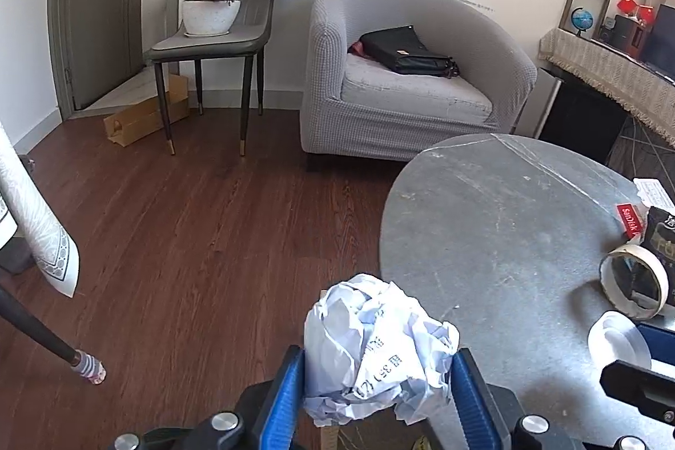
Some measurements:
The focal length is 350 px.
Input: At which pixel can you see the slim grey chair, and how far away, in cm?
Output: [222, 42], 89.5 cm
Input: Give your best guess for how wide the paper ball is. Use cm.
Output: 5.2 cm
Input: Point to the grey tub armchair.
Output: [409, 75]
